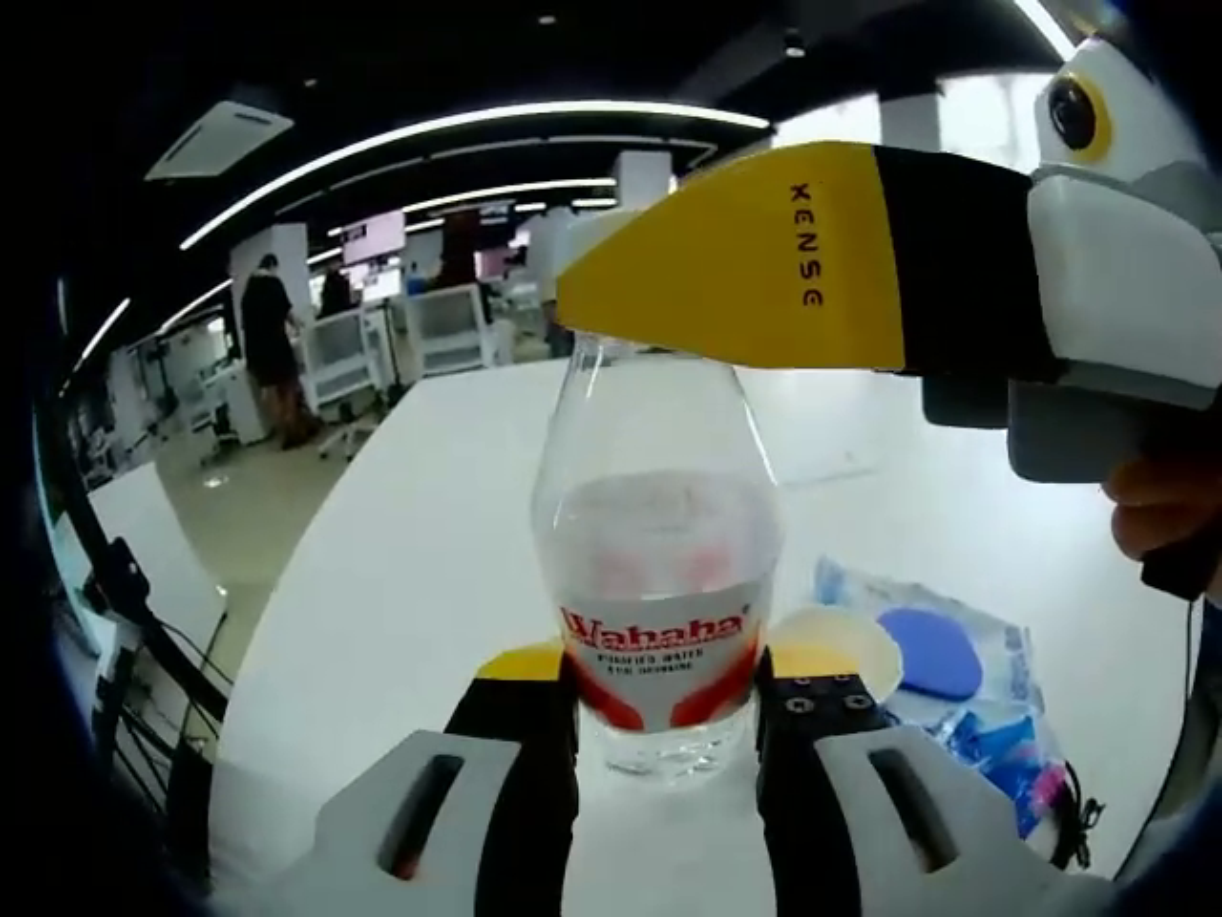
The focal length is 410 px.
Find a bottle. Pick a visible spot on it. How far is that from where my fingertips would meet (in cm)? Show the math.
Where the fingertips would meet: pixel (642, 629), depth ≈ 12.4 cm
Bottle: pixel (655, 516), depth ≈ 7.0 cm
Ahead = object depth - fingertip depth = 7.0 - 12.4 = -5.4 cm
Right of the fingertips ≈ 0.3 cm
Down from the fingertips ≈ -4.3 cm
Total distance = √(ahead² + right² + down²) = √((-5.4)² + 0.3² + (-4.3)²) = 6.9 cm
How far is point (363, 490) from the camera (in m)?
0.439
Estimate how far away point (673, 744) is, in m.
0.092
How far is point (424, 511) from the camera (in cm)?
40.4
